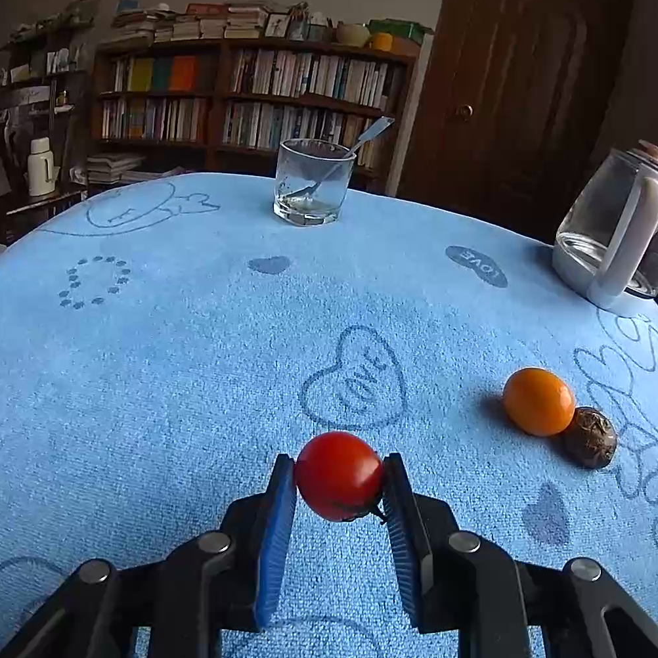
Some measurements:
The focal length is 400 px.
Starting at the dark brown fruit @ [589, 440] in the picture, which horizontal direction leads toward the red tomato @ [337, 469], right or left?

Left.

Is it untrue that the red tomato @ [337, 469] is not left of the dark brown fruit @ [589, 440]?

Yes.

